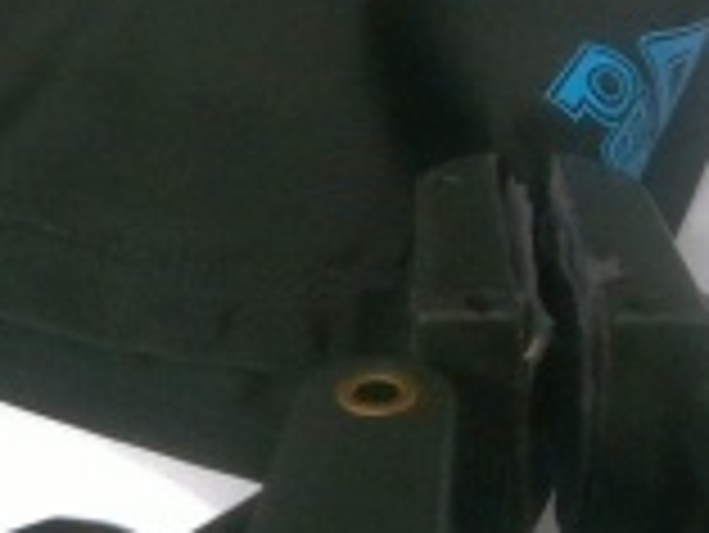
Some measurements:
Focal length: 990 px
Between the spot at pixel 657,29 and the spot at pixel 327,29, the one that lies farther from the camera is the spot at pixel 327,29.
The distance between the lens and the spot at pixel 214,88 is 167mm.
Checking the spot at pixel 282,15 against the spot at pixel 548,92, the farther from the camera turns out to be the spot at pixel 282,15.
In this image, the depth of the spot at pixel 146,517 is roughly 156mm.
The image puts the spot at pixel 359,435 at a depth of 69mm.
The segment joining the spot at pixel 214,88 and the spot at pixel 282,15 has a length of 17mm.
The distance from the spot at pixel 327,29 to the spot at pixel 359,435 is 107mm.
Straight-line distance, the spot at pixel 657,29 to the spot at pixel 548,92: 20mm.
